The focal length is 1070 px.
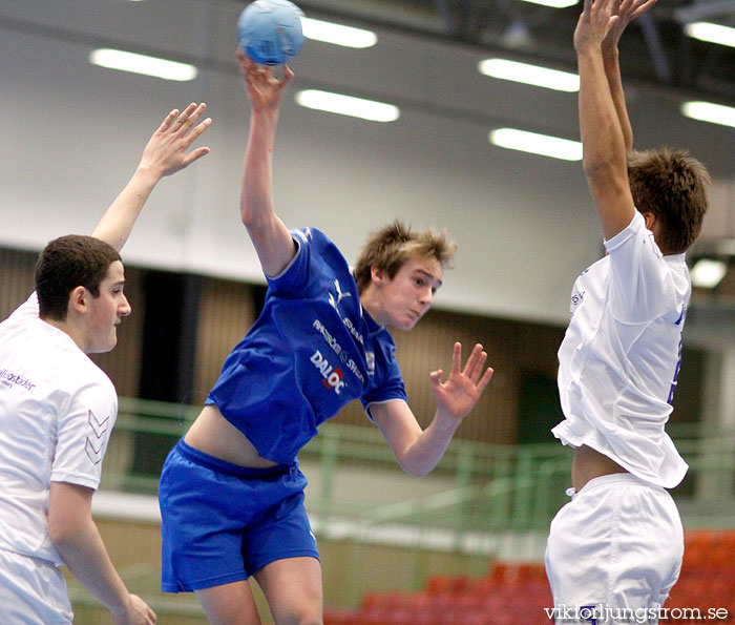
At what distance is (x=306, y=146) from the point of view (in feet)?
52.6

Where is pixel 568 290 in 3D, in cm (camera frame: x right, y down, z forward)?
(323, -35, 1725)

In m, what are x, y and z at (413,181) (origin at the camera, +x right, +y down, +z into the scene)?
(0.71, -2.03, 16.59)

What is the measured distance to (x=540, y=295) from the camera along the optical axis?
56.4ft

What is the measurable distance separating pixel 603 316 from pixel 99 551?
1.67 m

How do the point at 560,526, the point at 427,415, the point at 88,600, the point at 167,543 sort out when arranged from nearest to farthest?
the point at 560,526 → the point at 167,543 → the point at 88,600 → the point at 427,415

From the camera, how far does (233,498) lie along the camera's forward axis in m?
3.82

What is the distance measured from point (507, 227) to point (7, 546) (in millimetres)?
14643

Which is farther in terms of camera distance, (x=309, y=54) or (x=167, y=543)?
(x=309, y=54)

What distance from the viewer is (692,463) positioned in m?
13.5

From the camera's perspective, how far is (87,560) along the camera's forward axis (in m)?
3.14

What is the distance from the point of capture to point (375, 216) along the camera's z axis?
16.4m

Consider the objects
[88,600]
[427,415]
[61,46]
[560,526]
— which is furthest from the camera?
[427,415]

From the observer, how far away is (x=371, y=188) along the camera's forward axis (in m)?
16.4

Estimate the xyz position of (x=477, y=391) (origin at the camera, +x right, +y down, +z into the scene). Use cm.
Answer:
(41, 30, 404)

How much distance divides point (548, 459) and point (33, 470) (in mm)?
12909

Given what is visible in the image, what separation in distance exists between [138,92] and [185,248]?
225 cm

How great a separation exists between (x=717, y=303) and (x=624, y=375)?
13.0m

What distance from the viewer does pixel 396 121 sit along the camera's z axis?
16.6 metres

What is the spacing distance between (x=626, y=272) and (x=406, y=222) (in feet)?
40.8

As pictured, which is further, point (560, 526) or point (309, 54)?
point (309, 54)

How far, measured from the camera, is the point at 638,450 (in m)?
3.25

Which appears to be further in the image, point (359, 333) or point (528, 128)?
point (528, 128)
